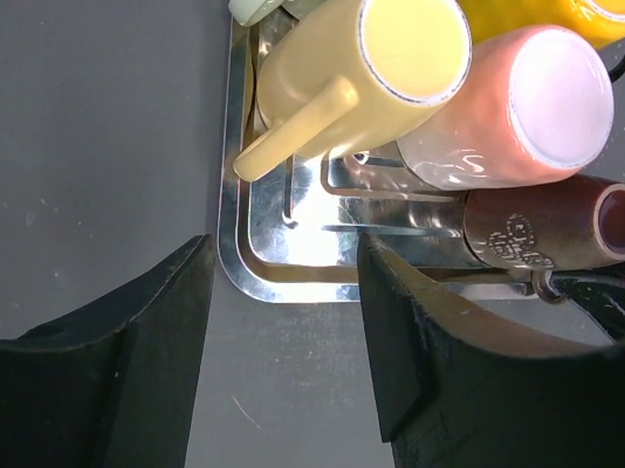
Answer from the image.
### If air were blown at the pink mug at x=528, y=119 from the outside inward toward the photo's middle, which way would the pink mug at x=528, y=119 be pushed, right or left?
left

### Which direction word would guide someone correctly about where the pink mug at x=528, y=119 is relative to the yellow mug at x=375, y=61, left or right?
right

